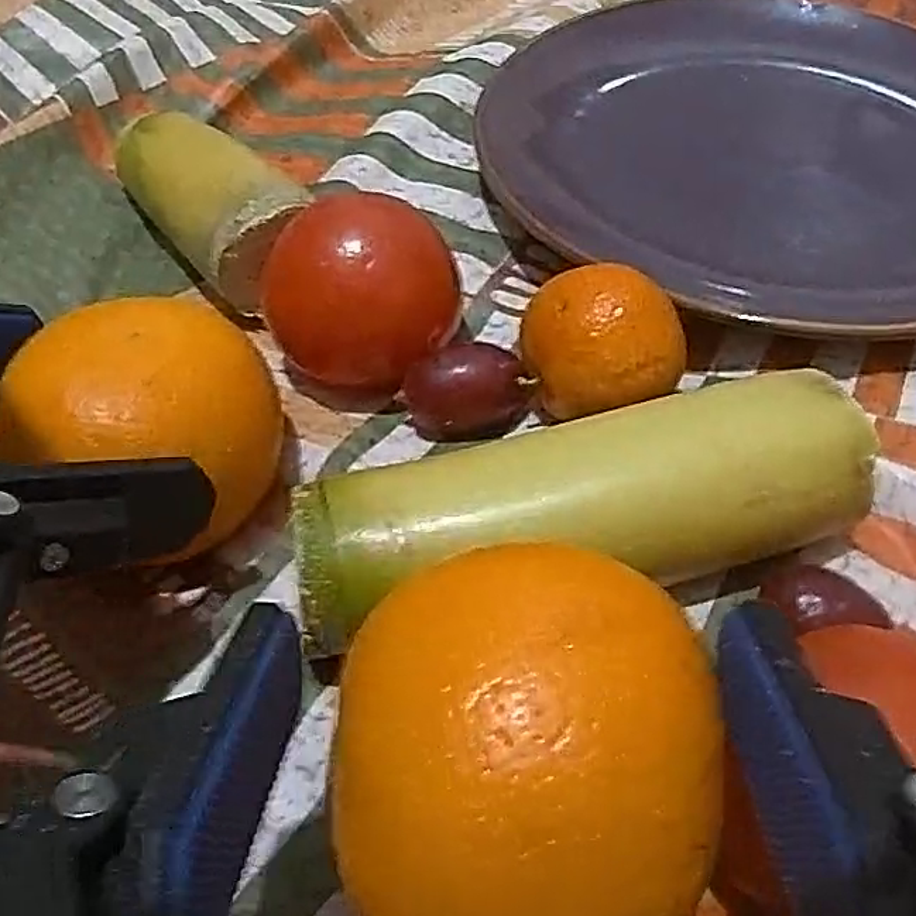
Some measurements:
Looking at this photo, what's the depth of the purple plate at (822, 168)? In mm, please. Roughly is fine. Digits only.
251
depth from camera for the red tomato at (359, 284)
In mm, please. Roughly is fine. Digits only.
190
How wide does the hand have to open to take the red tomato at (359, 284)? In mm, please. Roughly is fine. Digits only.
45
